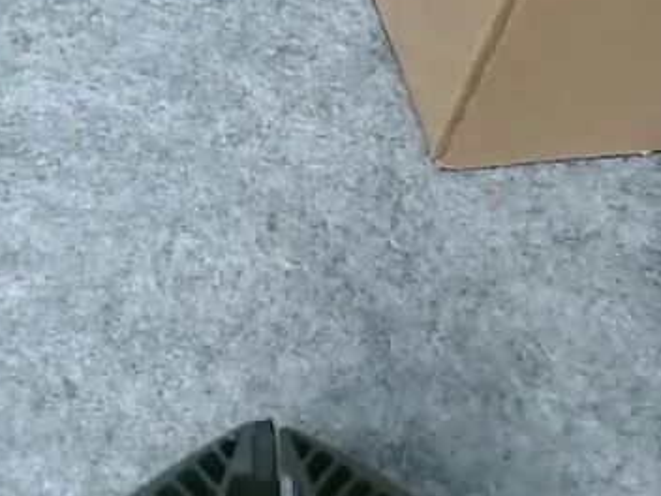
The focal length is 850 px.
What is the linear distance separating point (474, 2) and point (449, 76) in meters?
0.023

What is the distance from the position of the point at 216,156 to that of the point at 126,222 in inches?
1.24

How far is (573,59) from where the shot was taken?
8.23 inches

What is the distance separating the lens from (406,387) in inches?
7.85

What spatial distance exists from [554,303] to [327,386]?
67 millimetres

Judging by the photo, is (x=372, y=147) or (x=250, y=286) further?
(x=372, y=147)

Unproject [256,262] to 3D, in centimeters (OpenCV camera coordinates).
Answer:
(-1.8, 0.4, 21.0)

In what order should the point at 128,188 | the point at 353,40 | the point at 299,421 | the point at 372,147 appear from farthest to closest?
the point at 353,40 → the point at 372,147 → the point at 128,188 → the point at 299,421

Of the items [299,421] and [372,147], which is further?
[372,147]

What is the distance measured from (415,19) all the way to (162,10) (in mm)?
73

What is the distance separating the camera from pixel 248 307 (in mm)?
203

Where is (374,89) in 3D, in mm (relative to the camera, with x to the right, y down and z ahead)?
(13, -46, 249)

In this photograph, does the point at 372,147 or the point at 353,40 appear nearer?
the point at 372,147

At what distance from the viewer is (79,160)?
0.215 m

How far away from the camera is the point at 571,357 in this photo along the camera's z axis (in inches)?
8.38

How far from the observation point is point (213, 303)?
20.1 centimetres

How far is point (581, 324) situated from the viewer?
0.219 metres

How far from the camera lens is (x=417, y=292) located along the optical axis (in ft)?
0.703

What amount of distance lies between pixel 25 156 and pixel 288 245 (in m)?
0.069

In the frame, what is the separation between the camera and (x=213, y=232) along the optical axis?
0.695 feet

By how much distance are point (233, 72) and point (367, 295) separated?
3.05 inches

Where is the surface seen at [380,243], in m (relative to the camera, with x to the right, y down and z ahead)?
(0.013, -0.001, 0.220)

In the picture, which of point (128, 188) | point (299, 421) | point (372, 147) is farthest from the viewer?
point (372, 147)
